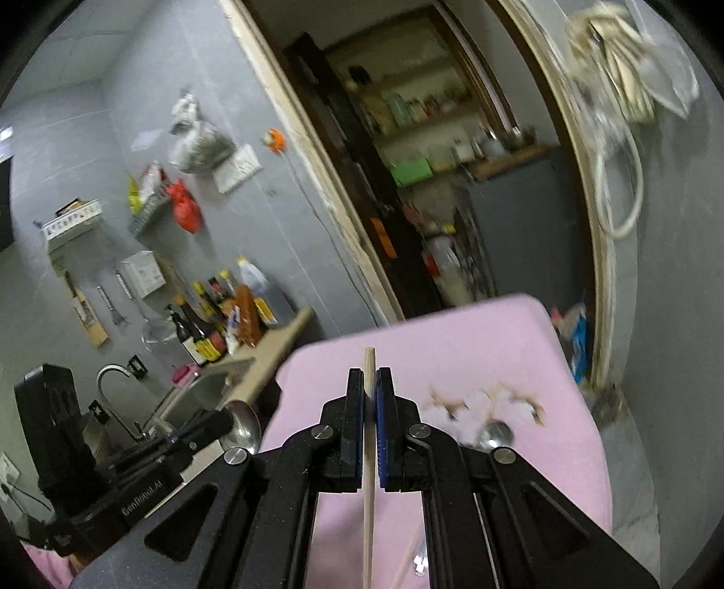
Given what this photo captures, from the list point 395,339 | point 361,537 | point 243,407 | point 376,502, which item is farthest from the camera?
point 395,339

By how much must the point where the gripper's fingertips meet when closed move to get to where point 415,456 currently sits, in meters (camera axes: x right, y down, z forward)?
(0.014, 0.008, -0.057)

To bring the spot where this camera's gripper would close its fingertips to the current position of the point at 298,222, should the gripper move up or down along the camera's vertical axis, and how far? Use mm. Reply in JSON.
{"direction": "up", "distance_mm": 276}

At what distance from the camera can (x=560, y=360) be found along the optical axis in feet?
0.983

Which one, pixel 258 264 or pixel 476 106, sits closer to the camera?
pixel 258 264

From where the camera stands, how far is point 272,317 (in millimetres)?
835

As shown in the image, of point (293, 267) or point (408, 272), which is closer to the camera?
point (293, 267)

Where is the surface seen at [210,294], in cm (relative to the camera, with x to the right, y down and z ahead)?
(-59.7, -4.2, 96.7)

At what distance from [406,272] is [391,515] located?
1391mm

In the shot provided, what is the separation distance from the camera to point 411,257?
1.501 metres

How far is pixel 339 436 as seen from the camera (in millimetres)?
79

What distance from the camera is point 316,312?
3.002 feet

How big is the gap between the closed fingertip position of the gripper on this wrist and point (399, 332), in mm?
389

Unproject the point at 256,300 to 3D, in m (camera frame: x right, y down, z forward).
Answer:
(-0.332, -0.015, 0.818)

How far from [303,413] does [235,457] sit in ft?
1.388

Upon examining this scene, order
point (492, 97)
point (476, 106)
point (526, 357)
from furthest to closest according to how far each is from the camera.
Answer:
point (476, 106) > point (492, 97) > point (526, 357)

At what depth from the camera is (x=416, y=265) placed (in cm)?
152.9

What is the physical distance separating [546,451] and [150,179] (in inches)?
47.90

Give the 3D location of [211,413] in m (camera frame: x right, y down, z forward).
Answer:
(-0.111, 0.079, 0.169)

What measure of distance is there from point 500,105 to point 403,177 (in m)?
0.844

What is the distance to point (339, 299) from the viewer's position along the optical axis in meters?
0.869

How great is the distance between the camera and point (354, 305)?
34.24 inches

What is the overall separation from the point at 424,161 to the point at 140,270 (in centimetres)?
167.4

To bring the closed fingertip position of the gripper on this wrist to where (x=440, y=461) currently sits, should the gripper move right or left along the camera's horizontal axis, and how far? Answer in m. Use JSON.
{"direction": "right", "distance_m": 0.019}

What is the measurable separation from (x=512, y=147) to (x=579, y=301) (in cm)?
77.2

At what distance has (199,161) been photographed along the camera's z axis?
2.070 ft

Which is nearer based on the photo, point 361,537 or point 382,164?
point 361,537
